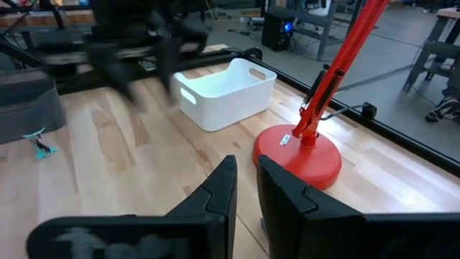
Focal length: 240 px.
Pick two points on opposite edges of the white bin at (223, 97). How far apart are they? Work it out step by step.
Real span ≈ 20.4 cm
Edges: (181, 105), (274, 82)
Span in the image = √((274 - 181)² + (105 - 82)²) = 96 px
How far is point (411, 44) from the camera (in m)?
3.820
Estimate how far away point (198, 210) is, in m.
0.061
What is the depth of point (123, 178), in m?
0.362
